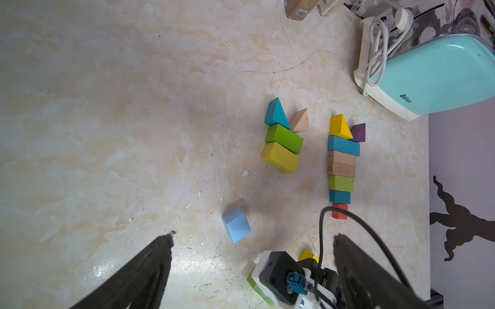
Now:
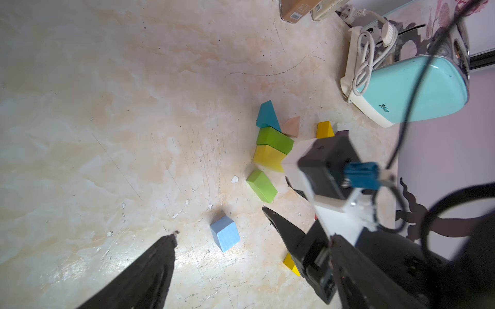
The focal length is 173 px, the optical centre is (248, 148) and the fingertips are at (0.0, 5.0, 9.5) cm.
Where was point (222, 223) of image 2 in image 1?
[233, 216]
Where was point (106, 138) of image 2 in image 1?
[127, 134]
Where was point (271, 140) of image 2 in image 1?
[279, 138]
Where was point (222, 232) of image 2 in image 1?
[234, 225]
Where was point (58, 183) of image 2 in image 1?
[89, 173]
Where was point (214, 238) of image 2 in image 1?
[226, 230]
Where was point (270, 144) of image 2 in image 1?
[278, 141]
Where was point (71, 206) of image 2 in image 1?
[99, 194]
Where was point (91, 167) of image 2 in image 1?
[115, 159]
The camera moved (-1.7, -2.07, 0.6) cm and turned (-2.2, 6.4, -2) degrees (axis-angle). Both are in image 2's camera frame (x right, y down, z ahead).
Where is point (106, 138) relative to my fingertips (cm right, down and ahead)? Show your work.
Match in image 1: (127, 134)
Lens distortion: small
Corrected for the turn = (127, 134) rotated by (2.2, -6.4, 2) degrees = (96, 121)
Shift in y = 121 - 138 = -17 px
Pixels from centre = 121 - 148 = -27 px
Depth = (focal length * move down - pixels from centre * move ahead) / shift = (173 * (-2.07) - (-27) * 0.6) / (-17) = (-358.11 - (-16.2)) / (-17) = -341.91 / (-17) = 20.1 cm
Right of the camera = (x - centre x) * depth / focal length = (106 - 248) * 20.1 / 173 = -16.5 cm
Down from the camera = (y - centre y) * depth / focal length = (138 - 148) * 20.1 / 173 = -1.2 cm
From the fingertips = (right, down, depth) - fingertips = (-16.5, -1.2, 20.1) - (0.0, 5.0, 9.5) = (-16.5, -6.2, 10.6) cm
Between the fingers? no
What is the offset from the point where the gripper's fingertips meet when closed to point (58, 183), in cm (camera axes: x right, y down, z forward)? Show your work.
Match in image 1: (89, 173)
Lens distortion: small
Corrected for the turn = (89, 173) rotated by (2.2, -6.4, 2) degrees = (49, 162)
Shift in y = 162 - 183 = -21 px
Pixels from centre = 162 - 148 = 14 px
Depth = (focal length * move down - pixels from centre * move ahead) / shift = (173 * (-2.07) - 14 * 0.6) / (-21) = (-358.11 - 8.4) / (-21) = -366.51 / (-21) = 17.5 cm
Right of the camera: about -19.3 cm
Down from the camera: about 3.3 cm
From the fingertips = (right, down, depth) - fingertips = (-19.3, 3.3, 17.5) - (0.0, 5.0, 9.5) = (-19.3, -1.7, 8.0) cm
Between the fingers? no
